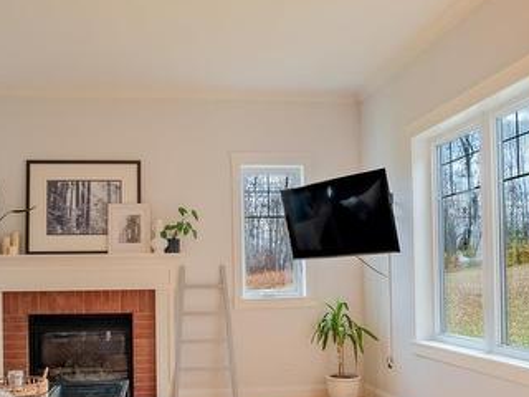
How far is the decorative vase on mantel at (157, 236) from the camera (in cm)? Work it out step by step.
Edges: (160, 219), (158, 253)
Actual span ≈ 28.7 cm
Span in the image = sqrt((160 - 158)^2 + (253 - 219)^2) = 34 px
Focal length ≈ 540 px
Distance from the camera = focal length * actual span / span in the image = 540 * 28.7 / 34 = 455.8 cm
